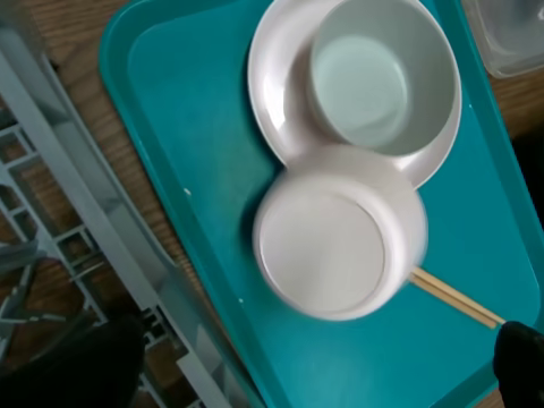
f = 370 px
left or right from the jaws to the bowl at pixel 354,256:
Right
the bowl at pixel 354,256 forward separation from the gripper tips along the tool axis:
80 millimetres
